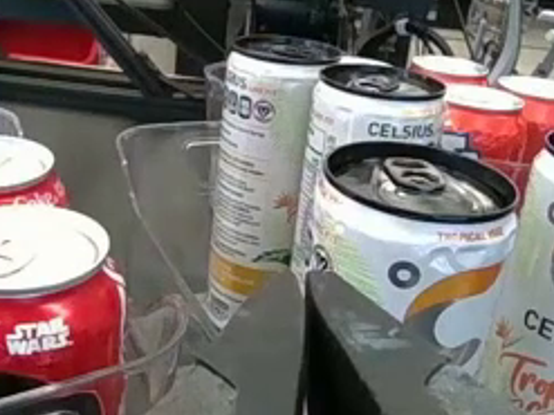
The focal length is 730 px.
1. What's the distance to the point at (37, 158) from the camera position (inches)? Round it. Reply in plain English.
The distance from the camera to the point at (37, 158) is 11 inches.
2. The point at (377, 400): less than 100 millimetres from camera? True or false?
true
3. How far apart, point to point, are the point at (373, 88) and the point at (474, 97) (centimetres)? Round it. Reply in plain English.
A straight line from the point at (373, 88) to the point at (474, 97) would be 21 centimetres long.
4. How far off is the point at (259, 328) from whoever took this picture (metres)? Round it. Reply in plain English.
The distance from the camera to the point at (259, 328) is 0.08 metres.
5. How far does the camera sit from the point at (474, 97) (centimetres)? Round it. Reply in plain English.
The range from the camera to the point at (474, 97) is 45 centimetres.
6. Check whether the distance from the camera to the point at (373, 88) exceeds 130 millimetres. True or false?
true
